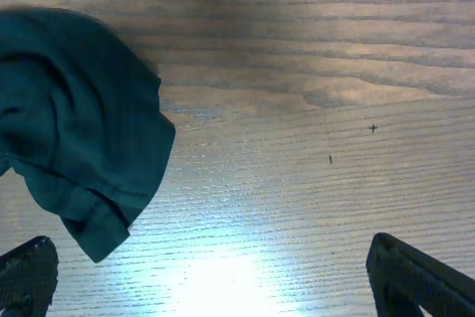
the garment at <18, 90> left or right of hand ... left
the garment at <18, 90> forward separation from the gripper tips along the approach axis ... 0.11 m
